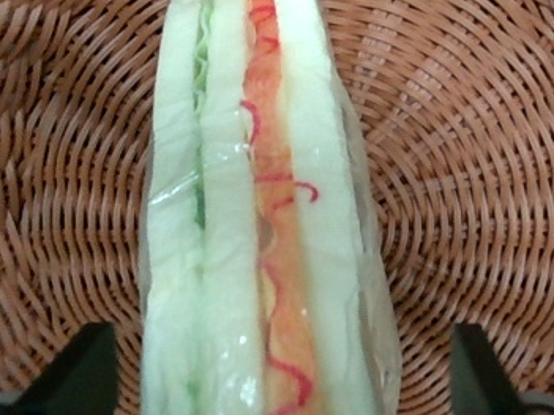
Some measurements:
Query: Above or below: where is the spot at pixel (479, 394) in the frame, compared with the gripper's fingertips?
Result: Below
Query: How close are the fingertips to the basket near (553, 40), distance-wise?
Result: Approximately 13.4 cm
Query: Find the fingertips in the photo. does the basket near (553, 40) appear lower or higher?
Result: Higher
